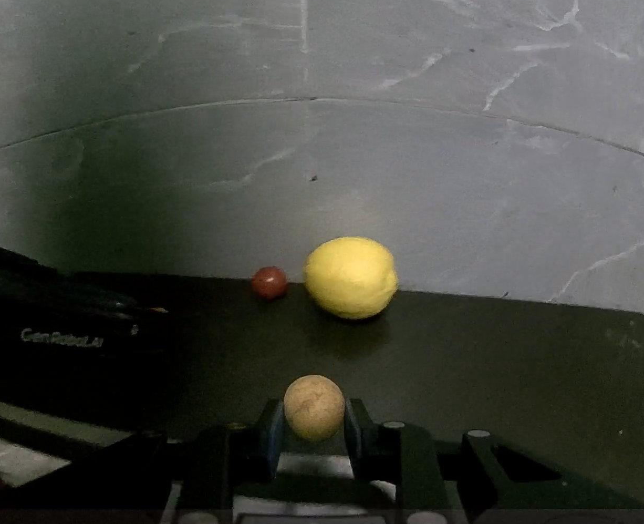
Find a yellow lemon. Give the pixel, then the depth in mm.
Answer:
(350, 277), 217 mm

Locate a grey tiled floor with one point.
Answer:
[415, 161]

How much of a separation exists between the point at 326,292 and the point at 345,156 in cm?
8.2

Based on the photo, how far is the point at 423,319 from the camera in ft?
0.823

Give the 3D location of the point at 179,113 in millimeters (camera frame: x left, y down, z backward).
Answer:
(88, -95, -222)

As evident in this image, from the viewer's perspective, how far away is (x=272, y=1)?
182 millimetres

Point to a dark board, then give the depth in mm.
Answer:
[494, 360], 222 mm

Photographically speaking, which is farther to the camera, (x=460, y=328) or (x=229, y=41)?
(x=460, y=328)

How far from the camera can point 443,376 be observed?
21.4 cm

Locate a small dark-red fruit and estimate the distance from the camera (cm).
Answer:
(269,283), 25.7 cm

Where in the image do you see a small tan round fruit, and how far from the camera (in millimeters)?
[313,406], 121 millimeters

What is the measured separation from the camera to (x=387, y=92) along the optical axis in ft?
0.672

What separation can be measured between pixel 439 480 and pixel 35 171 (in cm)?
33.6

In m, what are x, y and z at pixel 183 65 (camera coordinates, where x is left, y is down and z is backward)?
(0.081, -0.121, -0.204)

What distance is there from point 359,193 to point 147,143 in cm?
14.3

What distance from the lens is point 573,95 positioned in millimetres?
185

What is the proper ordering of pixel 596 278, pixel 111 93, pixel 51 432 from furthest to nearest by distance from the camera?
1. pixel 596 278
2. pixel 111 93
3. pixel 51 432

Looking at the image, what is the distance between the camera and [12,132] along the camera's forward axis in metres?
0.229

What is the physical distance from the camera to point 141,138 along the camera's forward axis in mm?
231

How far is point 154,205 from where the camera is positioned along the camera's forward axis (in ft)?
0.852

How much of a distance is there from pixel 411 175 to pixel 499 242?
0.255 feet

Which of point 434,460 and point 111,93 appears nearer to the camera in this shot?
point 434,460
